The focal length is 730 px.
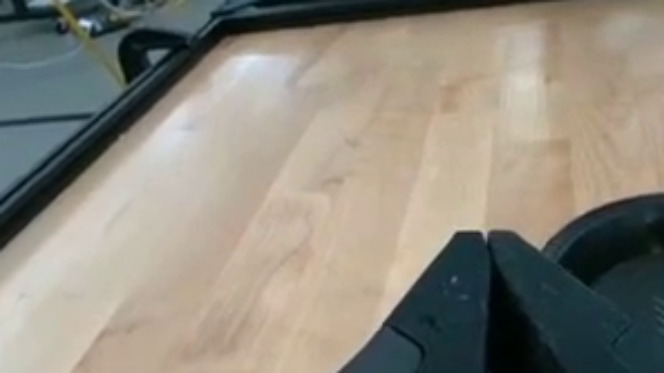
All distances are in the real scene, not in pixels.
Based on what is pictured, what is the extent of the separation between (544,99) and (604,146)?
0.083 meters

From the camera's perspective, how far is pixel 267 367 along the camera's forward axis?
331 mm

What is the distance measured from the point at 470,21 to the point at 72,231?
39.5 centimetres

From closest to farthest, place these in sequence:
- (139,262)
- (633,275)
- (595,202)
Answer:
(633,275) → (595,202) → (139,262)

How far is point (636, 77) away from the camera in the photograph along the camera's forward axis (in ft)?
1.628

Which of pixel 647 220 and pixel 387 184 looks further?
pixel 387 184

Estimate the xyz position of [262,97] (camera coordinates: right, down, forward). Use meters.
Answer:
(-0.056, -0.075, 0.613)

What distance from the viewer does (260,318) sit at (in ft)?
1.188

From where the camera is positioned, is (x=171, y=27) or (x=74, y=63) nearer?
(x=171, y=27)

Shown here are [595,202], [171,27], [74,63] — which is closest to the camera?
[595,202]

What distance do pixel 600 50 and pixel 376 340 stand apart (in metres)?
0.535

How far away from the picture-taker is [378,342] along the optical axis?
7.1 centimetres

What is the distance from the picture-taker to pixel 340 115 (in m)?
0.548

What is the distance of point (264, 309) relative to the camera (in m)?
0.367

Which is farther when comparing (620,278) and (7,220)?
(7,220)

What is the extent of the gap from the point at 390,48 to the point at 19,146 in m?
2.684

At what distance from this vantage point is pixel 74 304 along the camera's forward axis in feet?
1.345

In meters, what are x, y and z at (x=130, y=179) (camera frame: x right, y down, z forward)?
(-0.138, -0.005, 0.528)

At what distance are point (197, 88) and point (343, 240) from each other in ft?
1.037

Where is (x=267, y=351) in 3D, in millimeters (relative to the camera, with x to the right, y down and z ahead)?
(-28, 75, 340)

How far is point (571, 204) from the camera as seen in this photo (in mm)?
381

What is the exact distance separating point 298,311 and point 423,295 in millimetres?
283

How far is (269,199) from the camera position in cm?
46.3
